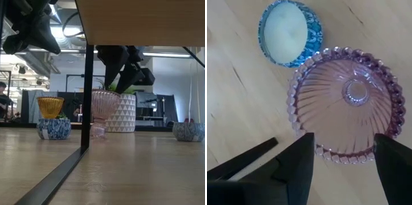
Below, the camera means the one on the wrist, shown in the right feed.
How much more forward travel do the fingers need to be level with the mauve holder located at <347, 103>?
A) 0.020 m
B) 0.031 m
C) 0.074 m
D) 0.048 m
B
